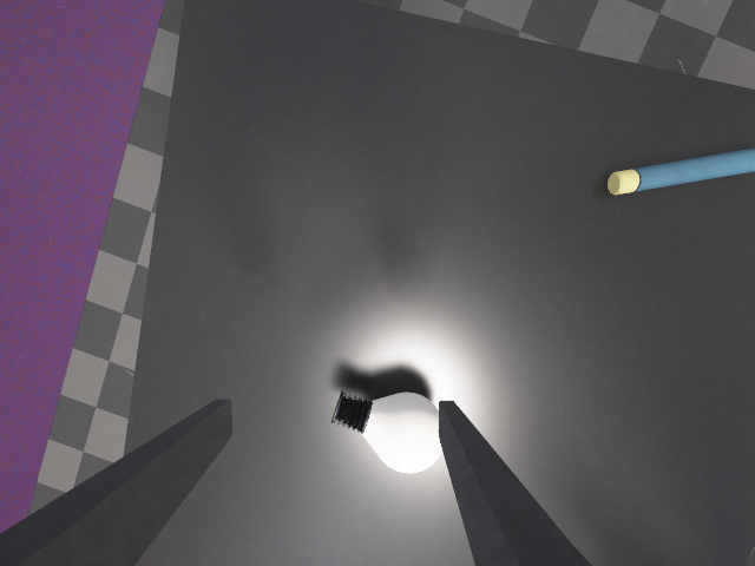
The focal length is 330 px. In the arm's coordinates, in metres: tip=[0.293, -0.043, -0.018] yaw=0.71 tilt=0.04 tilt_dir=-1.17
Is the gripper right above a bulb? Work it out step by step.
Bulb: at (395, 428)
Going straight down, the gripper lands at: (355, 346)
Offset right in the image ~ 0.021 m
Offset up in the image ~ -0.029 m
Image right, in the arm's axes = (cos(yaw), sin(yaw)) = (cos(0.71), sin(0.71)) = (0.758, 0.652)
Image up, in the arm's axes = (-sin(yaw), cos(yaw)) = (-0.652, 0.758)
Move = offset right * image right + offset up * image up = 0.021 * (0.758, 0.652) + (-0.029) * (-0.652, 0.758) = (0.035, -0.008) m
Goal = tip + move = (0.293, -0.043) + (0.035, -0.008) = (0.328, -0.051) m
Length of the move = sqrt(0.035**2 + (-0.008)**2) = 0.036 m
Lined up (within 0.02 m)? 0.036 >= 0.02, so no
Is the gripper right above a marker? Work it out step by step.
Marker: at (682, 171)
Going straight down, the gripper lands at: (355, 346)
Offset right in the image ~ 0.160 m
Offset up in the image ~ 0.093 m
Image right, in the arm's axes = (cos(yaw), sin(yaw)) = (cos(0.71), sin(0.71)) = (0.758, 0.652)
Image up, in the arm's axes = (-sin(yaw), cos(yaw)) = (-0.652, 0.758)
Move = offset right * image right + offset up * image up = 0.160 * (0.758, 0.652) + 0.093 * (-0.652, 0.758) = (0.061, 0.175) m
Goal = tip + move = (0.293, -0.043) + (0.061, 0.175) = (0.354, 0.132) m
Length of the move = sqrt(0.061**2 + 0.175**2) = 0.185 m
Lined up (within 0.02 m)? 0.185 >= 0.02, so no
